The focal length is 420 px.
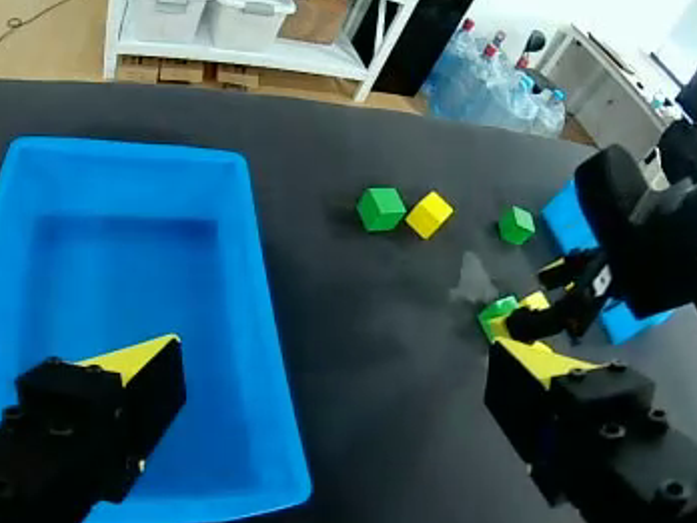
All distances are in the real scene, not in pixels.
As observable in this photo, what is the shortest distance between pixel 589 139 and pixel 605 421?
3.220 m

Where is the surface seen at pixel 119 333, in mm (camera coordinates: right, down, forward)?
(-149, 53, 248)

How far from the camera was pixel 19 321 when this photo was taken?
211 millimetres

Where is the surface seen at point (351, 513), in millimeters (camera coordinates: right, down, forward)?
(3, 174, 251)

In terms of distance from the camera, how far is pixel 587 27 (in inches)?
89.76

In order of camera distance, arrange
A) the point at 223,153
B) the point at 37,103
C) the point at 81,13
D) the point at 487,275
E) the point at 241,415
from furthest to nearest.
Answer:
the point at 81,13
the point at 487,275
the point at 37,103
the point at 223,153
the point at 241,415

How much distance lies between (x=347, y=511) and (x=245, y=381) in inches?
4.50

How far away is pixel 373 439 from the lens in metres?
0.289

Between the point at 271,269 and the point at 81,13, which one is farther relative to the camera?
the point at 81,13

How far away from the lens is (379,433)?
292mm

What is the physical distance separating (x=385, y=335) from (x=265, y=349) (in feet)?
0.460

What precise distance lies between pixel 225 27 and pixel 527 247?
134.3 cm

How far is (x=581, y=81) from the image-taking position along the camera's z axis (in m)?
2.556

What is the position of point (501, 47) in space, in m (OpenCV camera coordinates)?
(0.899, -1.193, 2.076)

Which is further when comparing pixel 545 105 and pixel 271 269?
pixel 545 105

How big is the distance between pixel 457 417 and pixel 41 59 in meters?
1.742

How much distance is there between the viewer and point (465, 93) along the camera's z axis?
180.6cm

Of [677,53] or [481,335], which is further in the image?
[677,53]

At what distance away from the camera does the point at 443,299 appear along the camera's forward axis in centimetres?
38.9

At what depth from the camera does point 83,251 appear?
26.2 cm

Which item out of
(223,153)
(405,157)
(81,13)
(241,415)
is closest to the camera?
(241,415)

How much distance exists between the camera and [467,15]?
2.047 meters

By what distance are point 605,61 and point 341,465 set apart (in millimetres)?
2719
